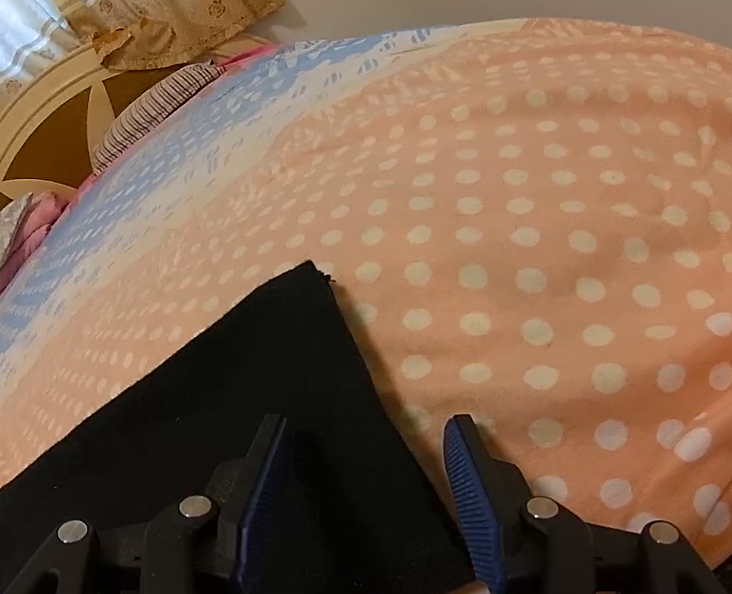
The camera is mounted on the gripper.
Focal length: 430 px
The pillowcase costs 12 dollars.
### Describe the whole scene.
A gripper is held over a bed with a peach, white and blue sheet patterned with dots. A piece of black fabric lies on the sheet near the gripper. A curved headboard, a striped pillow and part of a curtain can be seen in the upper left.

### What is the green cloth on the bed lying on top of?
The cloth is black, not green; it lies on a dotted sheet.

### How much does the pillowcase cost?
The pillowcase costs 12 dollars.

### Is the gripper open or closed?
The gripper is open, with a gap between its two fingers.

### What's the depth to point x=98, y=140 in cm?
roughly 147.3 centimeters

